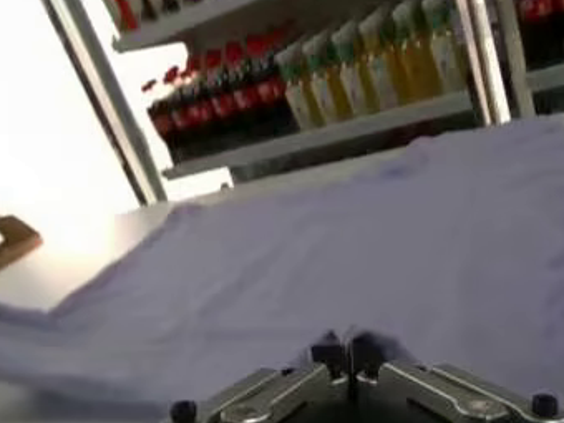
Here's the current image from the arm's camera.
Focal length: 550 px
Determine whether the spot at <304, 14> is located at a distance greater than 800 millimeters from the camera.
Yes

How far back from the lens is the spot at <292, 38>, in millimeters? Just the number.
1470

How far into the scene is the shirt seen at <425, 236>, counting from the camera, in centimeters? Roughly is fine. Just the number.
46

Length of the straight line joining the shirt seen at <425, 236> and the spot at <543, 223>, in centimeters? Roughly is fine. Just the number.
10

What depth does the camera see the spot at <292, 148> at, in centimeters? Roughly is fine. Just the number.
137

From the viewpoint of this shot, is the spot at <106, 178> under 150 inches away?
Yes

